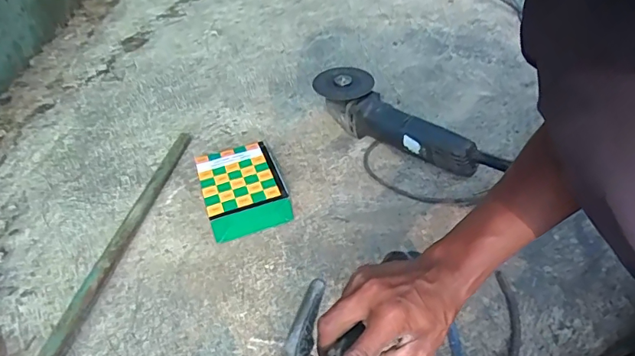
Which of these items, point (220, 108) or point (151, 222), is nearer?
point (151, 222)

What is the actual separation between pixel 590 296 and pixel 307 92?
622 millimetres

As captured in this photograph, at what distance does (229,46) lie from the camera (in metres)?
1.187

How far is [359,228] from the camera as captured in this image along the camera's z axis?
65.4cm

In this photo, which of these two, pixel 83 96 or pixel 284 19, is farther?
pixel 284 19

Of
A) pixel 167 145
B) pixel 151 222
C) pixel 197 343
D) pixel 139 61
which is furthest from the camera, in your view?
pixel 139 61

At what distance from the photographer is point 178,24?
1.339m

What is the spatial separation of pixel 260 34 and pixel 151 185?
2.108 ft

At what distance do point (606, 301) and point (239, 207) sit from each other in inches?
18.09

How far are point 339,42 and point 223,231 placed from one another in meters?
0.664

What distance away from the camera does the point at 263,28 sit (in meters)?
1.255

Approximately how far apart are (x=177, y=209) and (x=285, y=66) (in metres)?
0.484

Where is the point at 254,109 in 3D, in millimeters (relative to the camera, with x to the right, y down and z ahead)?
(-125, -136, 933)

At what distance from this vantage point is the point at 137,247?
0.665 m

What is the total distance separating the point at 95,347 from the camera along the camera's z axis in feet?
1.801

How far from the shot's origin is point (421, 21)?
3.872 ft

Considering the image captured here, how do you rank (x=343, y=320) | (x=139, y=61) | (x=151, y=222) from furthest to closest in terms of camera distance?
(x=139, y=61)
(x=151, y=222)
(x=343, y=320)

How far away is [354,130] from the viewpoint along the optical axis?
0.806 m

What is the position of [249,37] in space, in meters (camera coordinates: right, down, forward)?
(-0.175, -0.362, 1.215)

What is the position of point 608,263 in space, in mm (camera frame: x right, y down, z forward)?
(353, 104, 572)

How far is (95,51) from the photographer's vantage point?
1.209 metres

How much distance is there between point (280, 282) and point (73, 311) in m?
0.245

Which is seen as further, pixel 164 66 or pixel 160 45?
pixel 160 45
